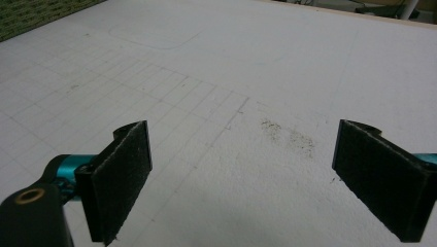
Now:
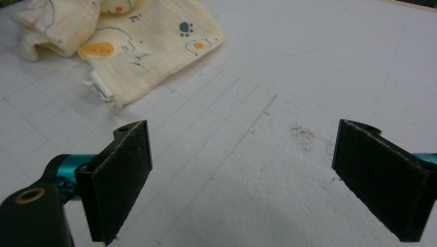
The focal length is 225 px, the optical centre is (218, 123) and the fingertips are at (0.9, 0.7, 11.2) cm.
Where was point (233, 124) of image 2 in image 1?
[212, 123]
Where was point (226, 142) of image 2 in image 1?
[206, 138]
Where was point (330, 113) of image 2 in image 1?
[294, 108]
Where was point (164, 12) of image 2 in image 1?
[146, 35]
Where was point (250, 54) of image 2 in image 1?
[226, 65]
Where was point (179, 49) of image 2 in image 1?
[163, 66]
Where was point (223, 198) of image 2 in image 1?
[205, 182]
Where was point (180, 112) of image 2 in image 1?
[167, 117]
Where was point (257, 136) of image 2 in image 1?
[232, 131]
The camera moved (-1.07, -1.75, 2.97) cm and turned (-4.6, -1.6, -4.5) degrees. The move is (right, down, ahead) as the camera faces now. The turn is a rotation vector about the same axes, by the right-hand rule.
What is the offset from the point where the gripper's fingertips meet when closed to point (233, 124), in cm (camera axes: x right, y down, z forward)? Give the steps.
Match in image 1: (212, 123)
Lens distortion: small
With the camera's turn undone = (212, 123) rotated by (4.6, 1.6, 4.5) degrees = (219, 105)
Shift in y = 105 - 124 = -19 px
Pixels from centre = 105 - 123 = -18 px
Depth = (focal length × move down - pixels from centre × move ahead) / shift = (225 × (-1.75) - (-18) × 2.97) / (-19) = (-393.75 - (-53.46)) / (-19) = -340.29 / (-19) = 17.9 cm
Right of the camera = (x - centre x) × depth / focal length = (233 - 218) × 17.9 / 225 = 1.2 cm
Down from the camera = (y - centre y) × depth / focal length = (124 - 123) × 17.9 / 225 = 0.1 cm
From the fingertips = (right, down, depth) - fingertips = (1.2, 0.1, 17.9) - (0.9, 0.7, 11.2) = (0.3, -0.6, 6.7) cm
Between the fingers? no
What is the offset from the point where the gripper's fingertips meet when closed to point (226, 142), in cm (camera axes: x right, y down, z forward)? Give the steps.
Match in image 1: (206, 138)
Lens distortion: small
With the camera's turn undone = (206, 138) rotated by (4.6, 1.6, 4.5) degrees = (212, 119)
Shift in y = 119 - 142 = -23 px
Pixels from centre = 119 - 123 = -4 px
Depth = (focal length × move down - pixels from centre × move ahead) / shift = (225 × (-1.75) - (-4) × 2.97) / (-23) = (-393.75 - (-11.88)) / (-23) = -381.87 / (-23) = 16.6 cm
Right of the camera = (x - centre x) × depth / focal length = (226 - 218) × 16.6 / 225 = 0.6 cm
Down from the camera = (y - centre y) × depth / focal length = (142 - 123) × 16.6 / 225 = 1.4 cm
From the fingertips = (right, down, depth) - fingertips = (0.6, 1.4, 16.6) - (0.9, 0.7, 11.2) = (-0.3, 0.7, 5.4) cm
Between the fingers? no
